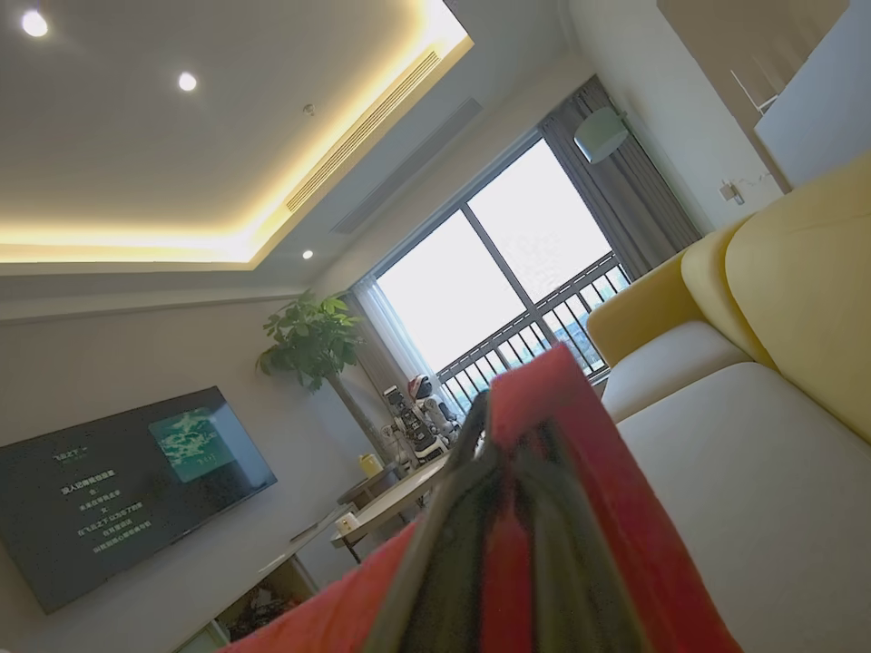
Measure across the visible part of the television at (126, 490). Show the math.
Physical span ≈ 72.4 cm
Opposite edges: (87, 422), (161, 550)
Span in the image = √((161 − 87)² + (550 − 422)²) = 148 px
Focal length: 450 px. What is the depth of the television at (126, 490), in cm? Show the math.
Distance = focal length × physical span / span in the image = 450 × 72.4 / 148 = 220.1 cm
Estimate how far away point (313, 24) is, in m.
2.168
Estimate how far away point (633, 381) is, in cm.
180.5
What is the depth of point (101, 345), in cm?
247.1
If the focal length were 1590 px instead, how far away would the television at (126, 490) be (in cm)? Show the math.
Distance = focal length × physical span / span in the image = 1590 × 72.4 / 148 = 777.8 cm
